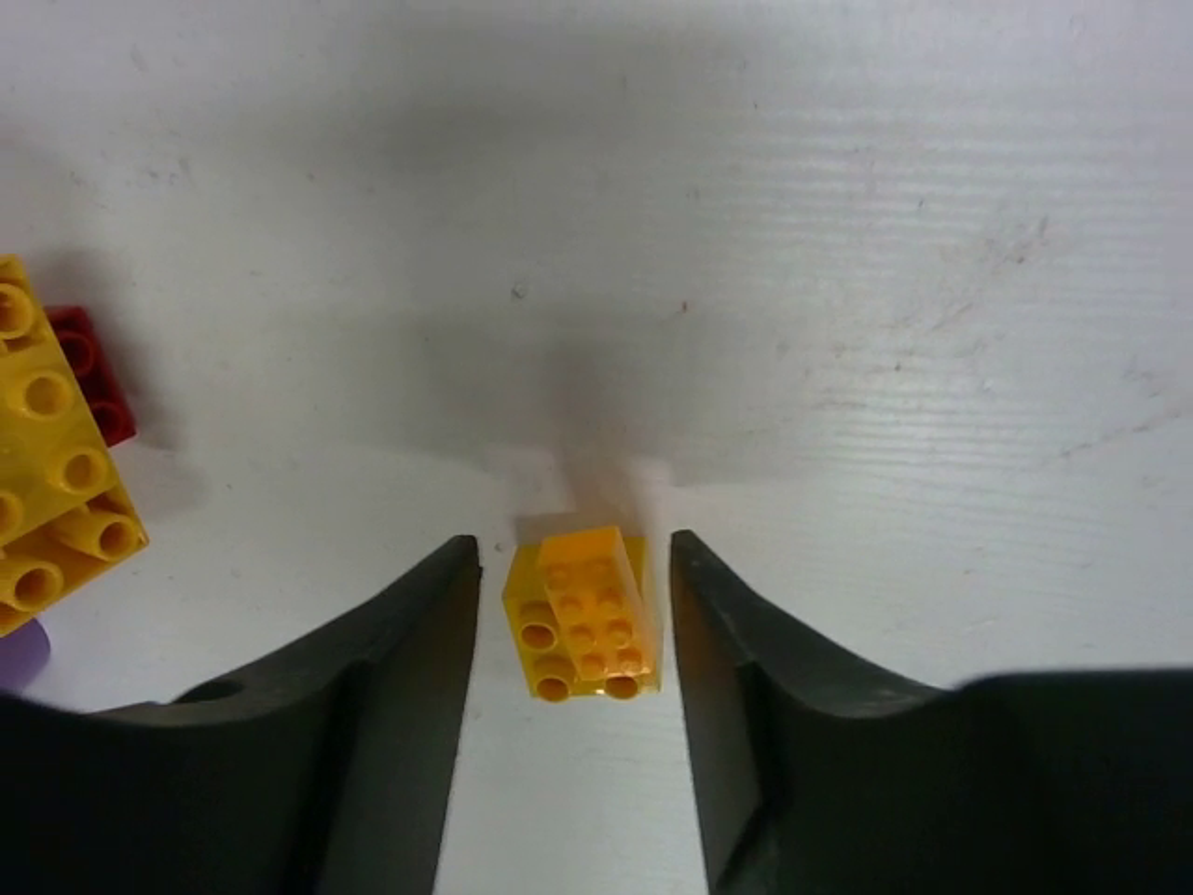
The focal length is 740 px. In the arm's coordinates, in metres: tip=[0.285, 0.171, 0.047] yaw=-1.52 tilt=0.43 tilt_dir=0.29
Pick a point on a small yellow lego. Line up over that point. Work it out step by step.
Small yellow lego: pixel (582, 614)
Where the gripper would land: (575, 544)
Error right in the image: about 0.001 m
Error up in the image: about -0.015 m
Image right, in the arm's axes = (cos(yaw), sin(yaw)) = (cos(-1.52), sin(-1.52)) = (0.051, -0.999)
Image up, in the arm's axes = (-sin(yaw), cos(yaw)) = (0.999, 0.051)
Move = error right * image right + error up * image up = 0.001 * (0.051, -0.999) + (-0.015) * (0.999, 0.051) = (-0.015, -0.002) m
Target = tip + move = (0.285, 0.171) + (-0.015, -0.002) = (0.270, 0.169) m
Distance to move = sqrt((-0.015)^2 + (-0.002)^2) = 0.015 m
Lined up to begin with (within 0.02 m)? 0.015 < 0.02, so yes
